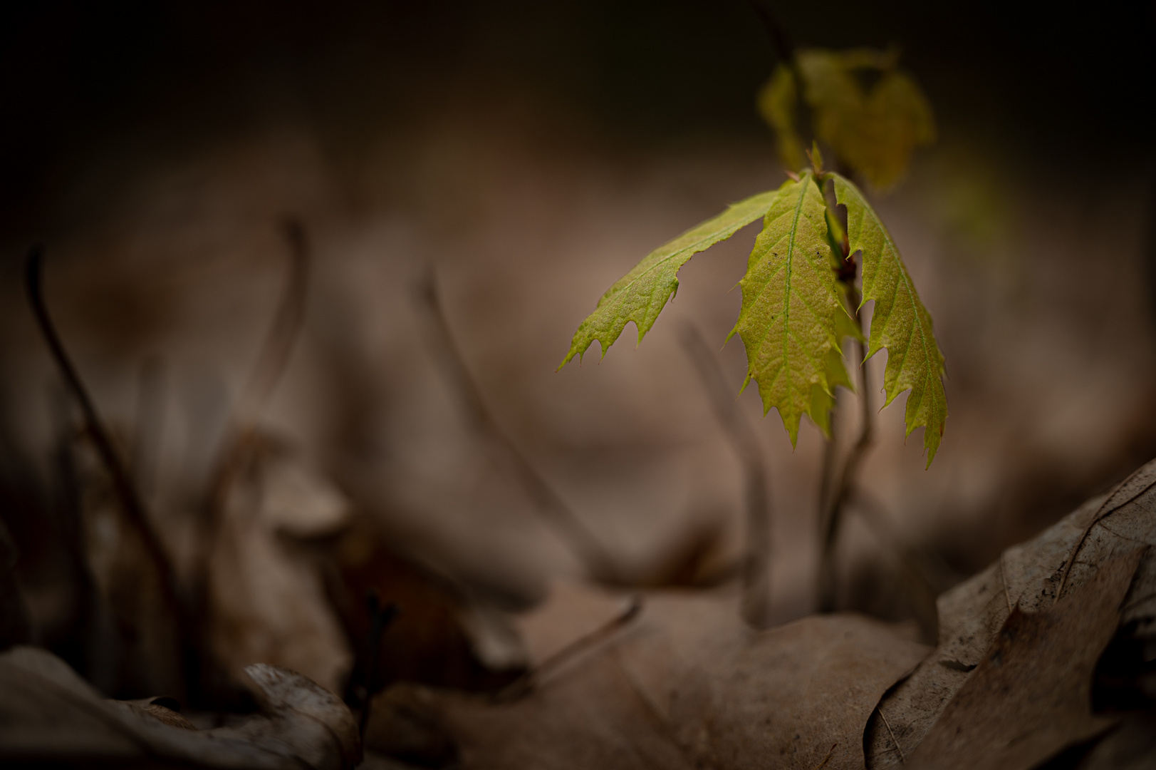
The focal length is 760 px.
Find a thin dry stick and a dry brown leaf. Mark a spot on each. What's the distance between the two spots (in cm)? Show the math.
Thin dry stick: pixel (112, 462), depth ≈ 16.9 cm
Dry brown leaf: pixel (278, 571), depth ≈ 19.6 cm
Offset across the image ≈ 4.1 cm
Depth offset = 19.6 − 16.9 = 2.7 cm
Distance = √(offset across the image² + depth offset²) = √(4.1² + 2.7²) = 4.9 cm
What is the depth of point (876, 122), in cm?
18.0
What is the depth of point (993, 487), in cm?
24.4
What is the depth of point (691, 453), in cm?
28.3
